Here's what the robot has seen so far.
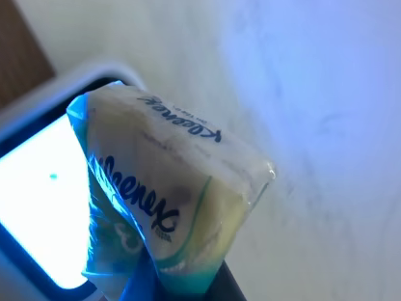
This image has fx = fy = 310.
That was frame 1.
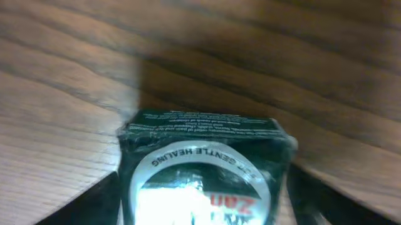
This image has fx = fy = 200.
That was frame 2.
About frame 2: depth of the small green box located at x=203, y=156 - 6.9 centimetres
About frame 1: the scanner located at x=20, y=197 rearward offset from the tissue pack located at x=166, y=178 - 3.7 centimetres
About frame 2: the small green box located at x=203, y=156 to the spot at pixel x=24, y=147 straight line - 10.0 centimetres
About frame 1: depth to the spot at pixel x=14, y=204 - 11.0 centimetres
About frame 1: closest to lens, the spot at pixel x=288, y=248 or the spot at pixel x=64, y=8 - The spot at pixel x=64, y=8
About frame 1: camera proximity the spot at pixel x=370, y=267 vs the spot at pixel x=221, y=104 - The spot at pixel x=221, y=104
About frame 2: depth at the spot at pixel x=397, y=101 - 8.9 centimetres
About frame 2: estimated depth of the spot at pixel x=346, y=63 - 8.6 centimetres
